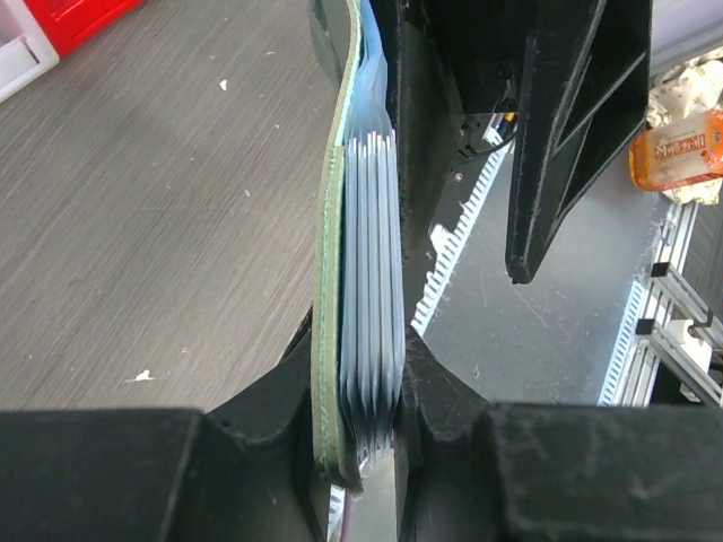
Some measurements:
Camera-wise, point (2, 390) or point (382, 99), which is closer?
point (382, 99)

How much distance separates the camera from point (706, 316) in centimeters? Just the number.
88.0

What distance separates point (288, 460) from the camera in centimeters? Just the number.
7.7

